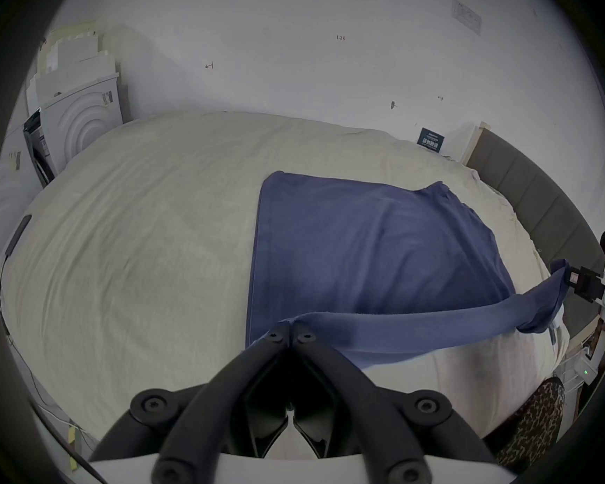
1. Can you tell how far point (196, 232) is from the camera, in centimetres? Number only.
27.5
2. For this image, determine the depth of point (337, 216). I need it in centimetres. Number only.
35.2
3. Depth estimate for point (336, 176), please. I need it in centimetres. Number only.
44.9
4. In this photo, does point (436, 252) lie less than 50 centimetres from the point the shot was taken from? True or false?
True
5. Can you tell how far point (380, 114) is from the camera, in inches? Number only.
34.2
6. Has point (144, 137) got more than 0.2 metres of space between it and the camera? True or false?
True
